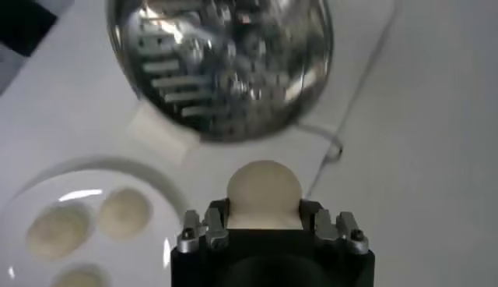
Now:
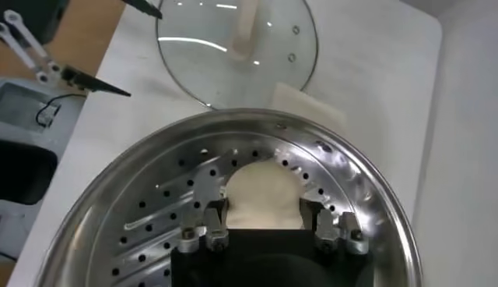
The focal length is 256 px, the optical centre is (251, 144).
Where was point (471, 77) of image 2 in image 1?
[417, 66]
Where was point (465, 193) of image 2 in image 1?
[383, 131]
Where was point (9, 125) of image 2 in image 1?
out of view
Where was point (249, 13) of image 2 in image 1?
out of view
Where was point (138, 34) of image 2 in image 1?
out of view
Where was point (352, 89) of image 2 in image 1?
[338, 42]
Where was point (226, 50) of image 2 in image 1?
out of view
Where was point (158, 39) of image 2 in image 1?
out of view
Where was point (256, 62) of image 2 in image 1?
out of view
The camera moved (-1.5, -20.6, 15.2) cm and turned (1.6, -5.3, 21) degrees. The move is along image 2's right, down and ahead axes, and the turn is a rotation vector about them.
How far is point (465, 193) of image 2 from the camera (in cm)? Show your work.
Match in image 1: (383, 131)
Lens distortion: small
With the camera's turn undone = (383, 131) rotated by (-1.6, 5.3, -21) degrees = (400, 84)
Parallax in y = 84 − 193 = -109 px
Pixels from centre = 84 − 144 = -60 px
Depth = (focal length × move down − pixels from centre × move ahead) / parallax = (256 × (-20.6) − (-60) × 15.2) / (-109) = (-5273.6 − (-912)) / (-109) = -4361.6 / (-109) = 40.0 cm
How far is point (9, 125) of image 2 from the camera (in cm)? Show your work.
Match in image 1: out of view, so can't triangulate
Estimated depth ≈ 77.8 cm
